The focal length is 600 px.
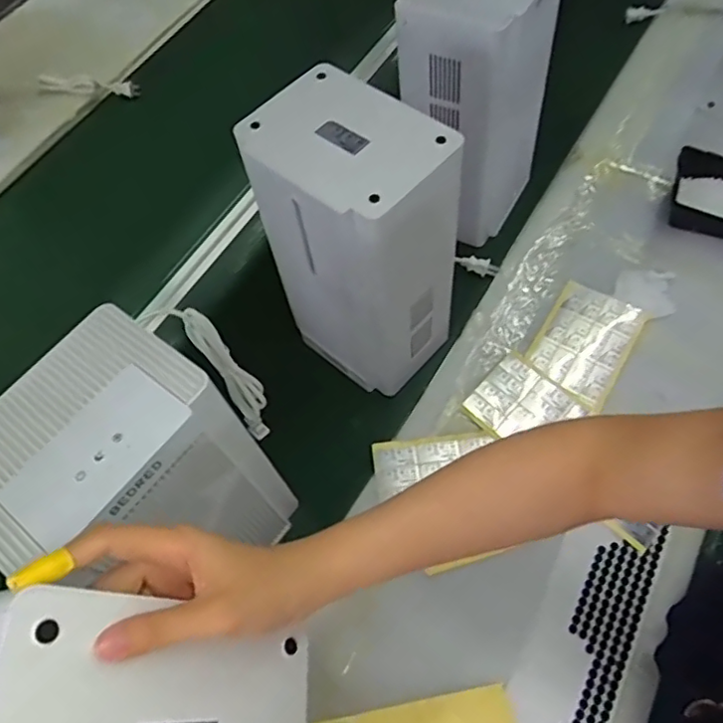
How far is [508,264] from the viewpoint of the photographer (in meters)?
0.949

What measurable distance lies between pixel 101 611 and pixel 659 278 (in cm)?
83.1

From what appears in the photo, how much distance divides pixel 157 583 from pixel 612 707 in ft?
1.774

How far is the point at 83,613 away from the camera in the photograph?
28.9 centimetres

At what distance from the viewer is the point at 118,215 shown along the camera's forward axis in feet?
4.915

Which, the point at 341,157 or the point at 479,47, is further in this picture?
the point at 479,47

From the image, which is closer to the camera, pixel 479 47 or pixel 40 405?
pixel 40 405

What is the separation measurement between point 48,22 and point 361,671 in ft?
4.487

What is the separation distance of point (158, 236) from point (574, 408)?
44.89 inches

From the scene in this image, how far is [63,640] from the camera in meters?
0.280

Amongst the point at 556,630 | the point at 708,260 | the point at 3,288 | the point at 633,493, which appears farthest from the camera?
the point at 3,288

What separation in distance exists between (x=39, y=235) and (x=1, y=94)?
33.8 centimetres

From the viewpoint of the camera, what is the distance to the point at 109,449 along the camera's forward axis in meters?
0.448

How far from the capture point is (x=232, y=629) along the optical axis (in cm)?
30.6

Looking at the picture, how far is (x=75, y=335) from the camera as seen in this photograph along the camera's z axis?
49.0 cm

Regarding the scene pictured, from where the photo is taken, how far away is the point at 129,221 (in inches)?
59.30

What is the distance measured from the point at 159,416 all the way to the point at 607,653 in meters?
0.540

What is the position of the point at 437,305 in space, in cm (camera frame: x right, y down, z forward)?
(9.1, -6.7, 72.7)

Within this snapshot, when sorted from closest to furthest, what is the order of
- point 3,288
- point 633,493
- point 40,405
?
1. point 633,493
2. point 40,405
3. point 3,288

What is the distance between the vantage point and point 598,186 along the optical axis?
0.921 m

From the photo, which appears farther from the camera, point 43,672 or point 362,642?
point 362,642

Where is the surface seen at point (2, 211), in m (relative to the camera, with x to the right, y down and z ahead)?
(-0.828, -0.346, 1.406)

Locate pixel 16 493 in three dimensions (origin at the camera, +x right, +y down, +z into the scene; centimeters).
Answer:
(-24.9, 9.6, 43.5)
